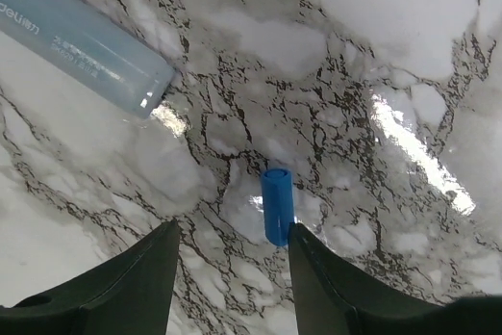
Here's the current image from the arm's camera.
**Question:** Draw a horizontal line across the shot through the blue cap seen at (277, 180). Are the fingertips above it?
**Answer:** No.

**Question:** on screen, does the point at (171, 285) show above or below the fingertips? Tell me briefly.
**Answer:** The point at (171, 285) appears below the fingertips in the camera image.

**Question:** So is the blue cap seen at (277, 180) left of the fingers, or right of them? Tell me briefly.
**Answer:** The blue cap seen at (277, 180) is positioned to the gripper's right.

